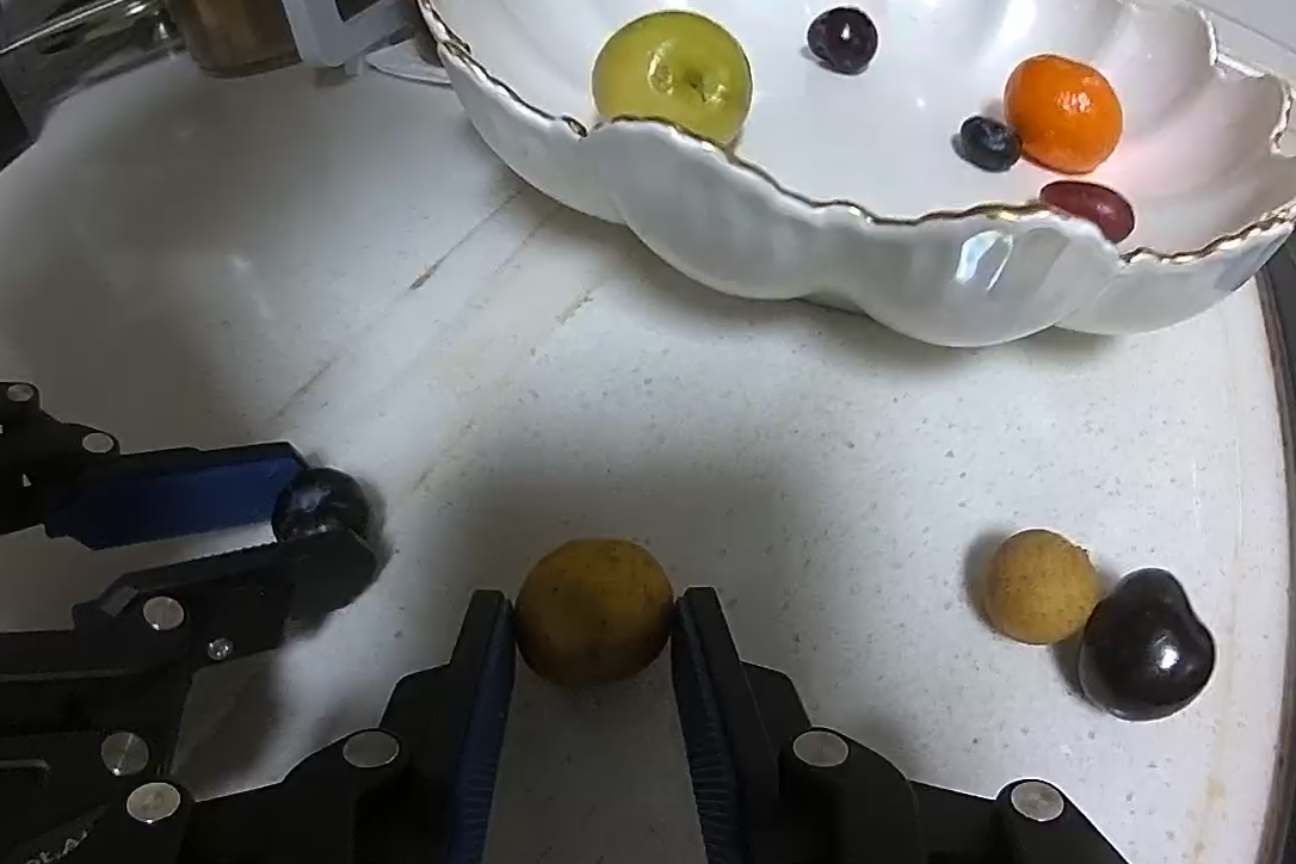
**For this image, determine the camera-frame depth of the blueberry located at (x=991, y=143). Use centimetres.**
The camera is 20.4 cm from the blueberry located at (x=991, y=143).

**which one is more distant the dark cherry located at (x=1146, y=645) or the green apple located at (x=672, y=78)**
The green apple is deeper.

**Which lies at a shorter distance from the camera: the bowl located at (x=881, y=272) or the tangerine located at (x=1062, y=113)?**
It's the bowl.

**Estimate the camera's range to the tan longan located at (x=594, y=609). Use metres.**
The depth is 0.114 m.

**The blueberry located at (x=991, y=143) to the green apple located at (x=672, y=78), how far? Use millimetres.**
approx 109 mm

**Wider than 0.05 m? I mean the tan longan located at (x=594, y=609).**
No.

